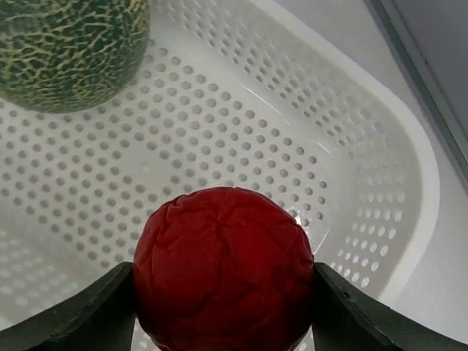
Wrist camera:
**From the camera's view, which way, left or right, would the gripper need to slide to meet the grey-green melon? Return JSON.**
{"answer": "left"}

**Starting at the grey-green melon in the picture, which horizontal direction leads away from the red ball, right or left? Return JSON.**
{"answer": "left"}

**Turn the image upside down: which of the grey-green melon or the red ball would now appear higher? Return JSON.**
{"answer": "the red ball"}

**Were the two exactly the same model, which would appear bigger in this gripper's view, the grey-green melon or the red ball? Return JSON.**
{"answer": "the red ball"}

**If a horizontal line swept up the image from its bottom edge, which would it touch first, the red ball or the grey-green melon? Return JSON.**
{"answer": "the red ball"}

